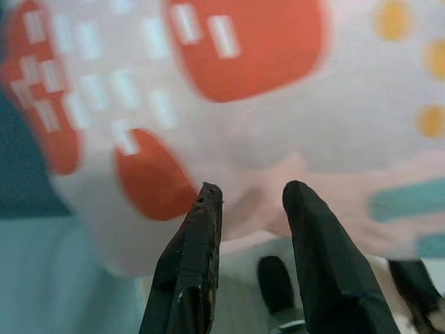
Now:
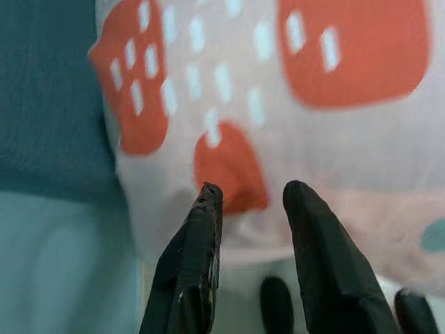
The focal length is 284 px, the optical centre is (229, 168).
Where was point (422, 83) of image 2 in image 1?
[323, 59]
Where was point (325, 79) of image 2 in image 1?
[224, 69]
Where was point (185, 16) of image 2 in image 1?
[76, 21]
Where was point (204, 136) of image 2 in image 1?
[118, 145]
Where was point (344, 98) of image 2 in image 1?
[247, 86]
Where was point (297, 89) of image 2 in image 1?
[199, 83]
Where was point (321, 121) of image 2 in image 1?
[230, 113]
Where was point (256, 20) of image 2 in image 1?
[145, 15]
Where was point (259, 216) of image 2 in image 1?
hidden
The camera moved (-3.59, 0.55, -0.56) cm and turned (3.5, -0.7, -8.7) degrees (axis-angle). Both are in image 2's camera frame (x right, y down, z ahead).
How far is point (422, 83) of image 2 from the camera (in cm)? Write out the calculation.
Match in image 1: (323, 59)
Lens distortion: small
With the camera's turn undone = (323, 59) rotated by (-3.5, 0.7, 8.7) degrees = (339, 93)
Parallax in x = 339 - 422 = -83 px
Pixels from centre = 339 - 229 = 110 px
Depth = (focal length · move right - pixels from centre · move ahead) / parallax = (284 · (-3.59) - 110 · (-0.56)) / (-83) = (-1019.56 - (-61.6)) / (-83) = -957.96 / (-83) = 11.5 cm
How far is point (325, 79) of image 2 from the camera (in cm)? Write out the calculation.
Match in image 1: (224, 69)
Lens distortion: small
With the camera's turn undone = (224, 69) rotated by (-3.5, 0.7, 8.7) degrees = (241, 89)
Parallax in x = 241 - 325 = -84 px
Pixels from centre = 241 - 229 = 12 px
Depth = (focal length · move right - pixels from centre · move ahead) / parallax = (284 · (-3.59) - 12 · (-0.56)) / (-84) = (-1019.56 - (-6.72)) / (-84) = -1012.84 / (-84) = 12.1 cm
